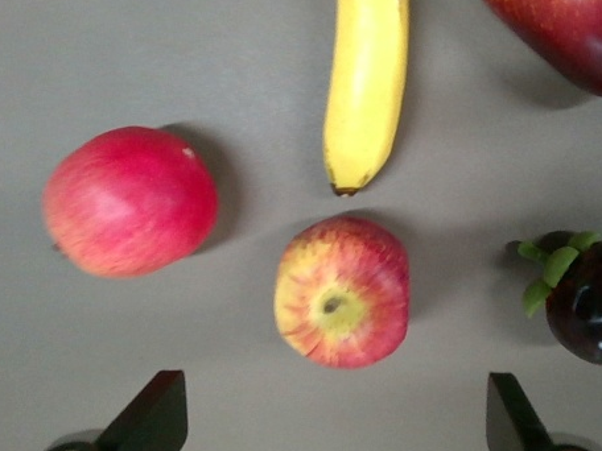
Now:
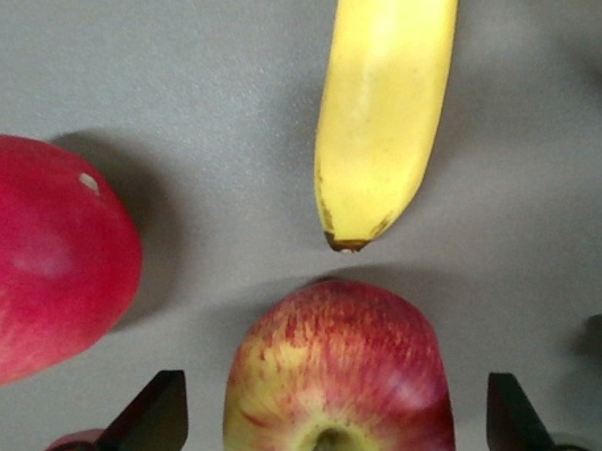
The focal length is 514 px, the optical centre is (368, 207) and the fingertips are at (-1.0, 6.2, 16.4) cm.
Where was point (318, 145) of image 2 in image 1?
[325, 129]
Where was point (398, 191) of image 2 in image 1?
[373, 157]
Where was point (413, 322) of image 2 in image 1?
[394, 242]
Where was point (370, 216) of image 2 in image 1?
[357, 172]
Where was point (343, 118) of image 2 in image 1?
[339, 112]
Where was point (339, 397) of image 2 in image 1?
[345, 274]
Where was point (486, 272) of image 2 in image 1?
[438, 213]
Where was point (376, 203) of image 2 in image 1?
[361, 164]
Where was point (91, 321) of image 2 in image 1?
[194, 234]
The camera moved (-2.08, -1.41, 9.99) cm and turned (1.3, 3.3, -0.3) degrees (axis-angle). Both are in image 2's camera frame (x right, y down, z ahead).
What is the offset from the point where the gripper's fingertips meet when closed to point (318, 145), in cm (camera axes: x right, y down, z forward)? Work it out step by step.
Match in image 1: (325, 129)
Lens distortion: small
With the camera's turn undone = (325, 129) rotated by (-1.3, -3.3, 0.3) degrees = (296, 140)
Shift in x = 296 - 318 = -22 px
Pixels from centre = 296 - 368 = -72 px
Depth = (focal length * move right - pixels from centre * move ahead) / shift = (514 * (-2.08) - (-72) * 9.99) / (-22) = (-1069.12 - (-719.28)) / (-22) = -349.84 / (-22) = 15.9 cm
Right of the camera = (x - centre x) * depth / focal length = (318 - 368) * 15.9 / 514 = -1.5 cm
Down from the camera = (y - centre y) * depth / focal length = (145 - 207) * 15.9 / 514 = -1.9 cm
Offset = (right, down, depth) - fingertips = (-1.5, -1.9, 15.9) - (-1.0, 6.2, 16.4) = (-0.5, -8.1, -0.5) cm
Between the fingers? no
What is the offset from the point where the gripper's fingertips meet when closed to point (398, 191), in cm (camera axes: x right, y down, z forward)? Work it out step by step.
Match in image 1: (373, 157)
Lens distortion: small
With the camera's turn undone = (373, 157) rotated by (-1.3, -3.3, 0.3) degrees = (344, 169)
Shift in x = 344 - 398 = -54 px
Pixels from centre = 344 - 368 = -24 px
Depth = (focal length * move right - pixels from centre * move ahead) / shift = (514 * (-2.08) - (-24) * 9.99) / (-54) = (-1069.12 - (-239.76)) / (-54) = -829.36 / (-54) = 15.4 cm
Right of the camera = (x - centre x) * depth / focal length = (398 - 368) * 15.4 / 514 = 0.9 cm
Down from the camera = (y - centre y) * depth / focal length = (191 - 207) * 15.4 / 514 = -0.5 cm
Offset = (right, down, depth) - fingertips = (0.9, -0.5, 15.4) - (-1.0, 6.2, 16.4) = (1.9, -6.7, -1.0) cm
Between the fingers? no
